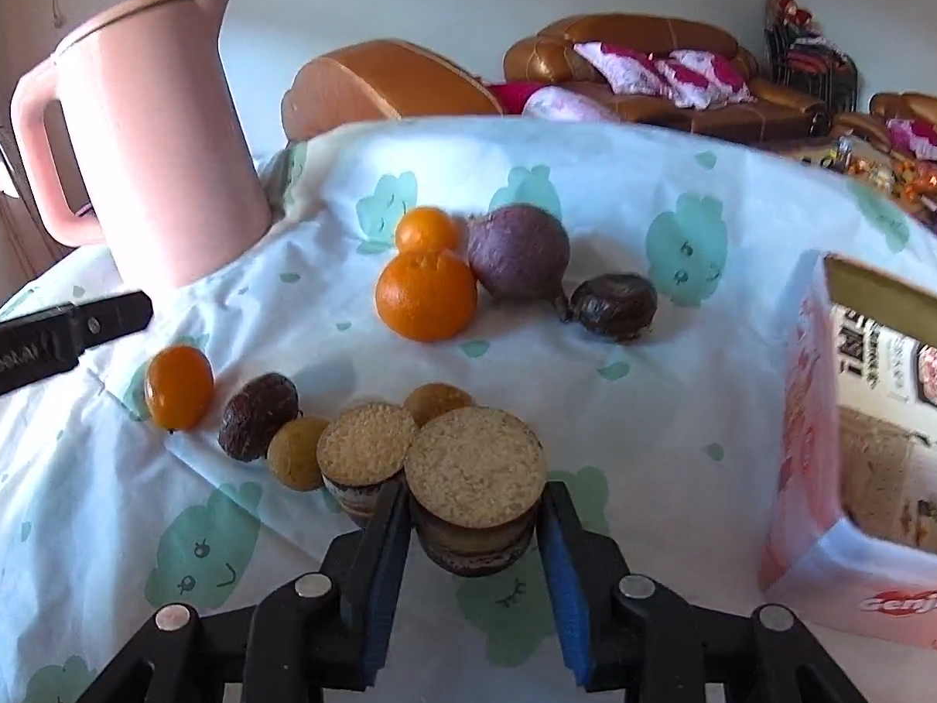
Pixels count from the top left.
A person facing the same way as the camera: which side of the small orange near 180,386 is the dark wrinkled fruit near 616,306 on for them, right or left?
right
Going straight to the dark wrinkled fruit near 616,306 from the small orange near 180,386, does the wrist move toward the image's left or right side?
right
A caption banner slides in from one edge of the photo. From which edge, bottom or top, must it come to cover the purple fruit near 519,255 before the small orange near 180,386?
top
